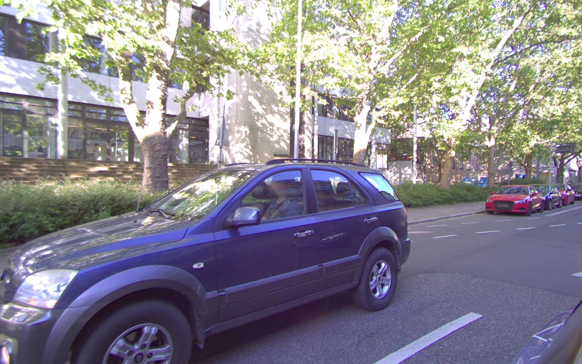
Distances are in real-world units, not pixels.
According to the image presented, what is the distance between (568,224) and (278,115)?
1502cm

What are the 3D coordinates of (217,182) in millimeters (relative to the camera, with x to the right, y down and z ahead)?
(-728, 7, 3136)

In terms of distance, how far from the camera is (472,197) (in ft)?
67.6

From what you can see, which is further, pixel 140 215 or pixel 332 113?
pixel 332 113

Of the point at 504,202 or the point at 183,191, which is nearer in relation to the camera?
the point at 183,191

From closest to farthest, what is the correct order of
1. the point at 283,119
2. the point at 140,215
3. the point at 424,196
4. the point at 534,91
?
the point at 140,215 → the point at 424,196 → the point at 283,119 → the point at 534,91

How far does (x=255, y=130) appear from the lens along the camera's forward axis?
19.3 metres

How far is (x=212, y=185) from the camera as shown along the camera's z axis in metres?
3.08

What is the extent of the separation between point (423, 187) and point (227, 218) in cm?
1690

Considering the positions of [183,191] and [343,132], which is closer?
[183,191]

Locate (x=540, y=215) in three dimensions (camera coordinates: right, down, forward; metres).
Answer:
(10.87, 1.42, 14.00)

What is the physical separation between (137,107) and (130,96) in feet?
1.20

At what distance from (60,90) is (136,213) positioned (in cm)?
1446

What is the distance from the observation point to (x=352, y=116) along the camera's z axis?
1377 centimetres

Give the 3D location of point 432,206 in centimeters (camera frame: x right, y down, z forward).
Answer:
(754, 124, 1704)

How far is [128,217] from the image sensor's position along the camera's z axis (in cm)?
267

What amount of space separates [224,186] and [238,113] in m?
16.7

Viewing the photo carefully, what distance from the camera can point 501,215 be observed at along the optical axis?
14.5 metres

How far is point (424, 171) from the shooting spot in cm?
4800

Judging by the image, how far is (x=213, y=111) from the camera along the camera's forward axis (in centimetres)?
2037

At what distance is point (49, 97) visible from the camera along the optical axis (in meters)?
16.6

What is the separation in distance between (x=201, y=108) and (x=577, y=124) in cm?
3677

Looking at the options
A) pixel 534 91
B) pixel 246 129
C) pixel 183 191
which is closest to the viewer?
pixel 183 191
